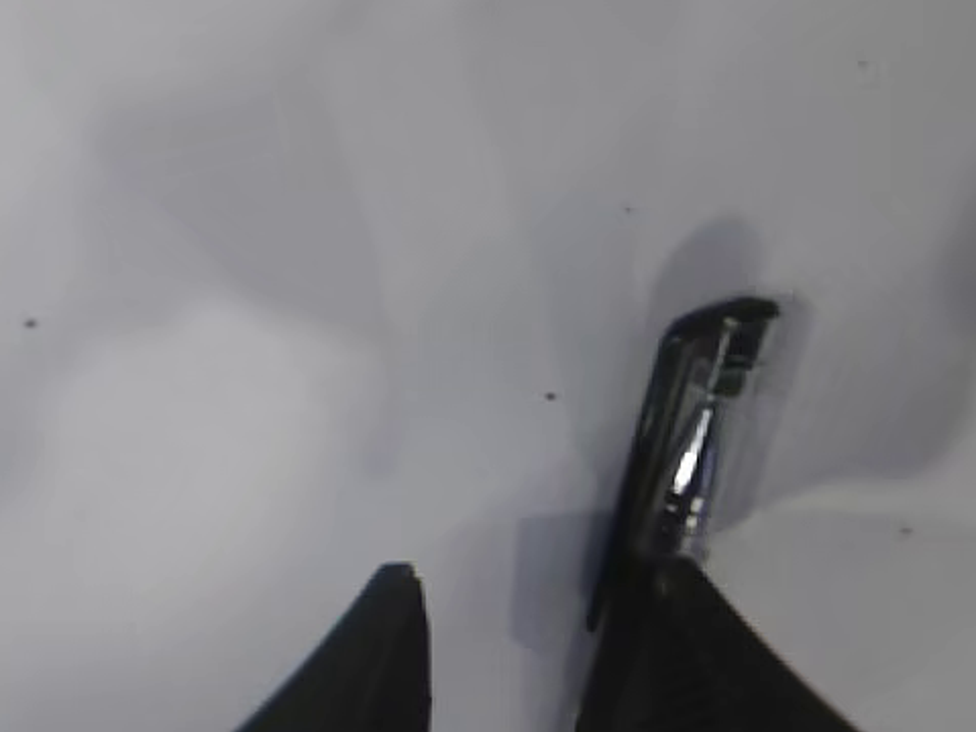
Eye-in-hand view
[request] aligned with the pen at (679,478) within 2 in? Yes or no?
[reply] yes
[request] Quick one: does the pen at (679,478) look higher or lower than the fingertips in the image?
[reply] higher
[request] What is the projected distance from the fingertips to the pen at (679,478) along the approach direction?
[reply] approximately 1.4 cm
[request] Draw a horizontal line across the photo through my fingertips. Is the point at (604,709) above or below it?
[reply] below
